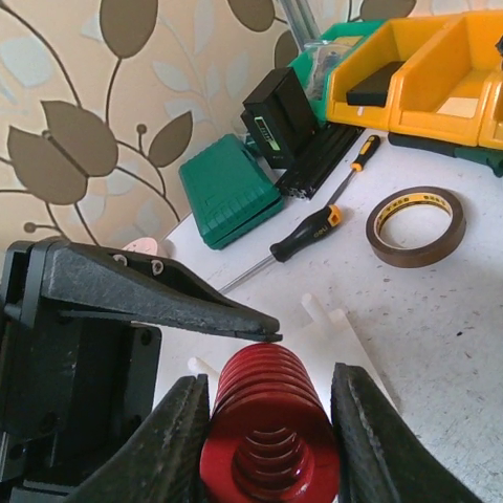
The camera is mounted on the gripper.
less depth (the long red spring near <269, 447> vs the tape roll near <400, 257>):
long red spring
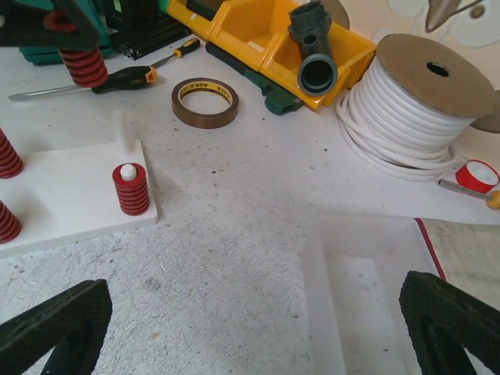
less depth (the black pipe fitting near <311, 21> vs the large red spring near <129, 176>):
large red spring
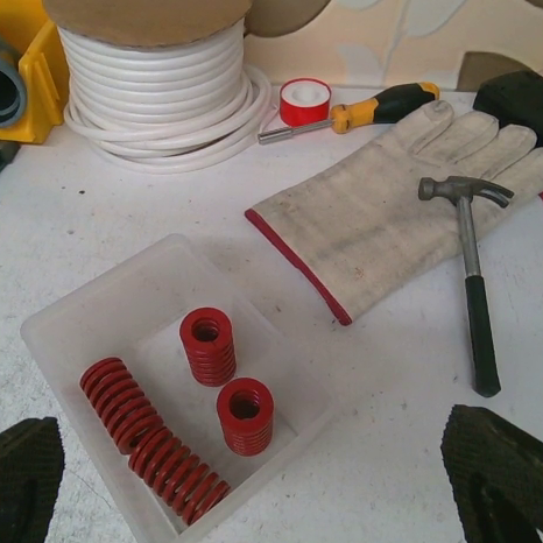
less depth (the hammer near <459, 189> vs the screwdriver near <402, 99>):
hammer
